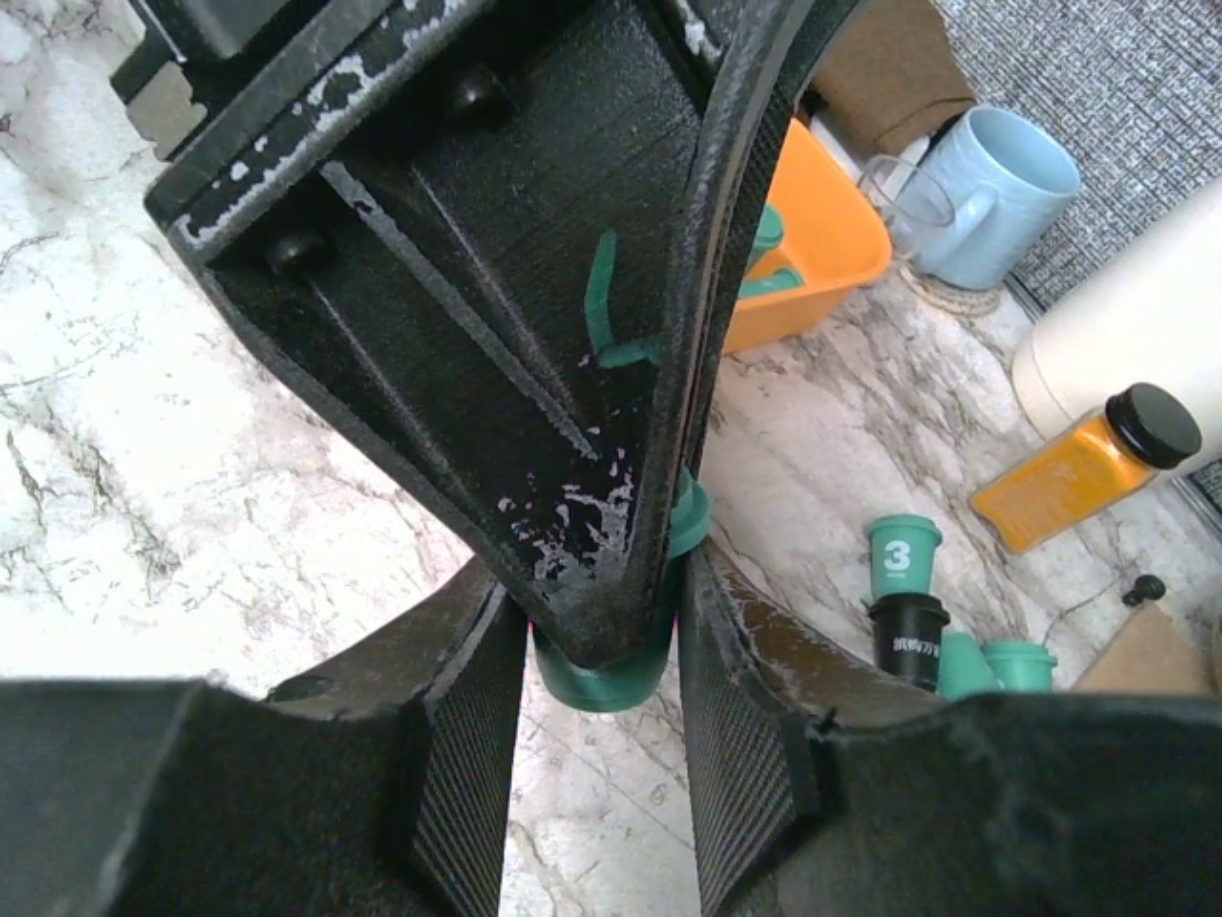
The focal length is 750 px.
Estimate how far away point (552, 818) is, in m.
0.280
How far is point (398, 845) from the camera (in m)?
0.062
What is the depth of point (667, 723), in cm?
31.3
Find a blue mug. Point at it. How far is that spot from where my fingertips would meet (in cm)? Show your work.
Where the fingertips would meet: pixel (586, 553), depth ≈ 14.9 cm
Blue mug: pixel (1007, 176), depth ≈ 46.9 cm
Forward = object depth - fingertip depth = 46.9 - 14.9 = 32.0 cm
Right of the fingertips ≈ 25.3 cm
Down from the fingertips ≈ -19.8 cm
Total distance = √(forward² + right² + down²) = √(32.0² + 25.3² + (-19.8)²) = 45.3 cm
